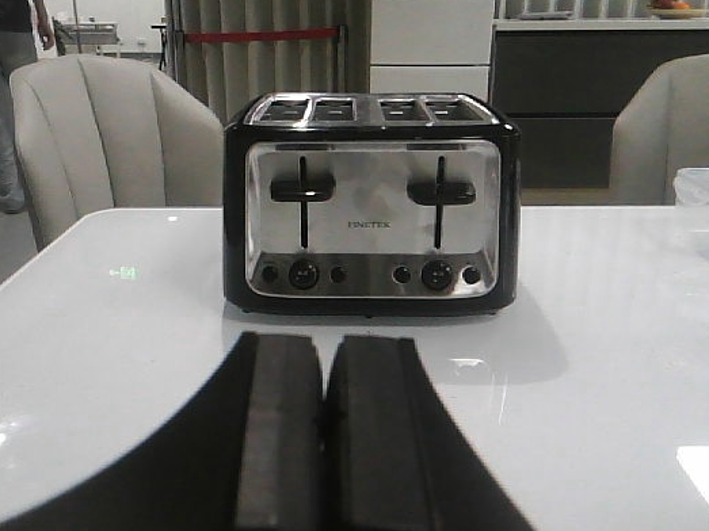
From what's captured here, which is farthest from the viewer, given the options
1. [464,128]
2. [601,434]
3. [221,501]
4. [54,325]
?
[54,325]

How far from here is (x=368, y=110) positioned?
0.623 m

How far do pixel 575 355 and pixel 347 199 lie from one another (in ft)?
0.728

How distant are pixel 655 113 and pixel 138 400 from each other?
1.515 m

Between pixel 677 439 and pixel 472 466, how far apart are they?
418mm

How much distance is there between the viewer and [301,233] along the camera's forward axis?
0.565m

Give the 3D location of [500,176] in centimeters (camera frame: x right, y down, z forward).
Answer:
(11.9, -7.3, 54.5)

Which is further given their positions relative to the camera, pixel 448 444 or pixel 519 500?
pixel 519 500

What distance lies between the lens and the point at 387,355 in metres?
0.111

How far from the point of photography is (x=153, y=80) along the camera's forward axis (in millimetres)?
1559

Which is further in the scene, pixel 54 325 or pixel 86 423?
pixel 54 325

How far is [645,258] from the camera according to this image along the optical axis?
751mm

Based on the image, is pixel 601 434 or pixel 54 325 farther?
pixel 54 325

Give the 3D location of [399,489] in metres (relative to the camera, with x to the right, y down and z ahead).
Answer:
(0.005, 0.026, 0.078)

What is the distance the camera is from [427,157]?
539 mm

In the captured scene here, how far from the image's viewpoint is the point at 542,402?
1.576 ft

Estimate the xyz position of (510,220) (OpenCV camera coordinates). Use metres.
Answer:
(0.130, -0.038, 0.560)

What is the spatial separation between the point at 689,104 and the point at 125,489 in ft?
5.947

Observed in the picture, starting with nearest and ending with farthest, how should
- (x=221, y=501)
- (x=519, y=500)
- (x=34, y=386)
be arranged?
(x=221, y=501), (x=519, y=500), (x=34, y=386)

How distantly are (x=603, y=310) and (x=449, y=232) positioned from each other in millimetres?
175

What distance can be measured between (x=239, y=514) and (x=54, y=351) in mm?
522

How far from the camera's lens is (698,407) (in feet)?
1.578

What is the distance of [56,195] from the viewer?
1374 millimetres
